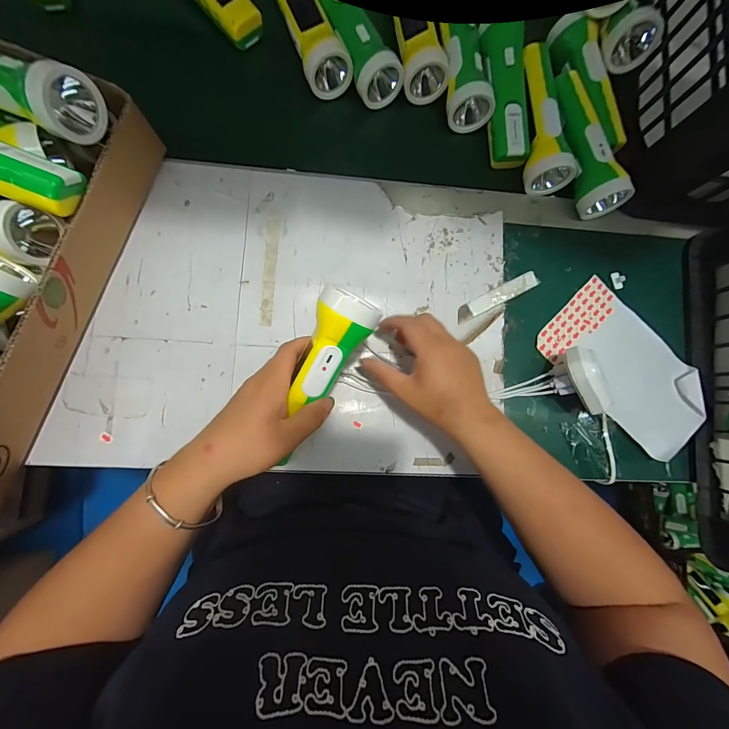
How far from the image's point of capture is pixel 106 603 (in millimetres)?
237

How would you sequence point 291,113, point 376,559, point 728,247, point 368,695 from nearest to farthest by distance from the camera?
point 368,695
point 376,559
point 728,247
point 291,113

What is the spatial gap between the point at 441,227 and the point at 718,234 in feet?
1.095

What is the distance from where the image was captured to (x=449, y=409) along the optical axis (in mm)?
281

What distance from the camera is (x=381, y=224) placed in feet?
1.250

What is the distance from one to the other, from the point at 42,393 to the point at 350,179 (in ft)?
1.260

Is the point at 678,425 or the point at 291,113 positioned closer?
the point at 678,425

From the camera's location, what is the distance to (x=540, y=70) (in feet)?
1.254

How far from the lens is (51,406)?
32.8 cm

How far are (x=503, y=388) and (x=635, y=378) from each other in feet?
0.513

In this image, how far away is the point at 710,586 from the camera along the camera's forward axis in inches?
36.22

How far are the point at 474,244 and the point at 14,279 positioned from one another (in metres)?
0.431

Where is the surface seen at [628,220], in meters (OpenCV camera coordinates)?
(0.335, -0.182, 0.418)

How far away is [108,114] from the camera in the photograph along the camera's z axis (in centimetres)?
29.3

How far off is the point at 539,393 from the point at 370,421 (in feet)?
0.620

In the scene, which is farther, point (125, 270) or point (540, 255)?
point (540, 255)

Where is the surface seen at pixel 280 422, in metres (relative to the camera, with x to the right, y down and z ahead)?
(-0.064, 0.044, 0.252)

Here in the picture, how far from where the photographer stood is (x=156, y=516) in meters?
0.238

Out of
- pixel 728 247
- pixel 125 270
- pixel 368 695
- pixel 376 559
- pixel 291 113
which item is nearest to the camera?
pixel 368 695

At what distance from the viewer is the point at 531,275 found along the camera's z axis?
0.382 metres

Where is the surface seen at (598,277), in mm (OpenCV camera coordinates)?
(280, -103, 394)

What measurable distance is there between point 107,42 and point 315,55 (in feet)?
0.942

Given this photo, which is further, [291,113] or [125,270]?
[291,113]
